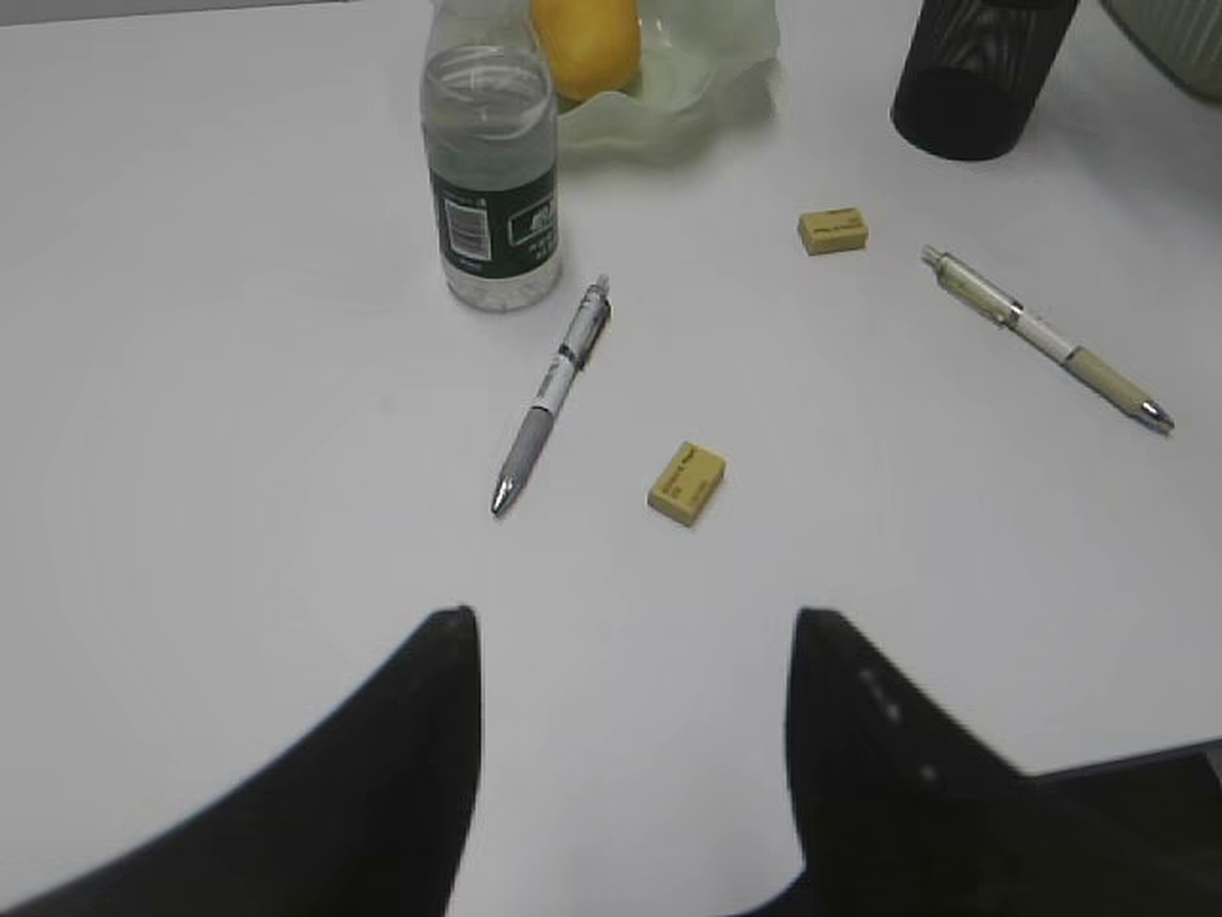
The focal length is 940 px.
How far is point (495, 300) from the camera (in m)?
0.464
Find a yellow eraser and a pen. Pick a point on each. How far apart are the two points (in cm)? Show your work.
Yellow eraser: pixel (694, 472), depth ≈ 40.4 cm
Pen: pixel (961, 281), depth ≈ 48.3 cm
Difference in the image plane ≈ 17.1 cm
Depth difference = 48.3 − 40.4 = 7.9 cm
Total distance = √(difference in the image plane² + depth difference²) = √(17.1² + 7.9²) = 18.8 cm
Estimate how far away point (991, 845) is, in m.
0.069
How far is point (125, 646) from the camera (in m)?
0.362
